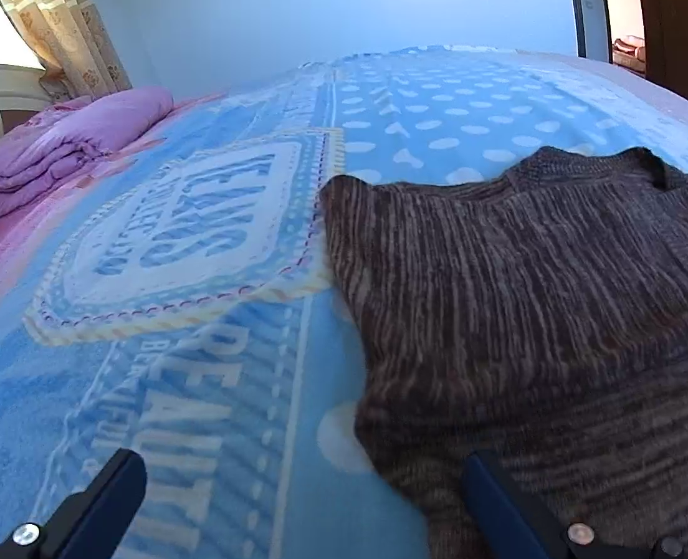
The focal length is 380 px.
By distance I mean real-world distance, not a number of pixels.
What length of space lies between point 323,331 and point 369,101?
436mm

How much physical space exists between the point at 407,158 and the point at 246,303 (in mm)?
204

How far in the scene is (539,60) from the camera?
2.603 feet

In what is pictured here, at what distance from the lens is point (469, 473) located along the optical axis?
9.6cm

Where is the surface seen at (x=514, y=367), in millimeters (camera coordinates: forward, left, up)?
(120, -59, -28)

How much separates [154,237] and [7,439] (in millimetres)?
198

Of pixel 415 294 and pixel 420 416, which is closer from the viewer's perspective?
pixel 420 416

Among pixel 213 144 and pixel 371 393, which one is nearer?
pixel 371 393

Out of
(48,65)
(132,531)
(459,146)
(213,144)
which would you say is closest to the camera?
(132,531)

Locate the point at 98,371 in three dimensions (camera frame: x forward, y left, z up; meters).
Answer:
(0.173, 0.133, -0.046)

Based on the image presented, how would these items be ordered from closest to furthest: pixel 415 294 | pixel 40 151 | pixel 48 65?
pixel 415 294, pixel 40 151, pixel 48 65

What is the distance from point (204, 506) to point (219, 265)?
0.155 meters

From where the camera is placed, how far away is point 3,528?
0.095 meters

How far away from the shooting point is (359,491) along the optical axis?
0.109 metres

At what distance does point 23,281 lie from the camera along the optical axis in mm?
300

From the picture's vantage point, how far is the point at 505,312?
0.153m

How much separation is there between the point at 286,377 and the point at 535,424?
0.100 metres

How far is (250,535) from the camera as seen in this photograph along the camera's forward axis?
10.0 cm

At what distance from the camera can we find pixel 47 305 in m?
0.246

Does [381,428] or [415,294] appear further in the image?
[415,294]

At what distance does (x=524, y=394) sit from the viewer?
0.117 meters

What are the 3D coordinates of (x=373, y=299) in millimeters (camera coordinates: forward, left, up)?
(162, -13, -8)

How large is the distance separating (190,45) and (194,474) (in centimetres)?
224.7
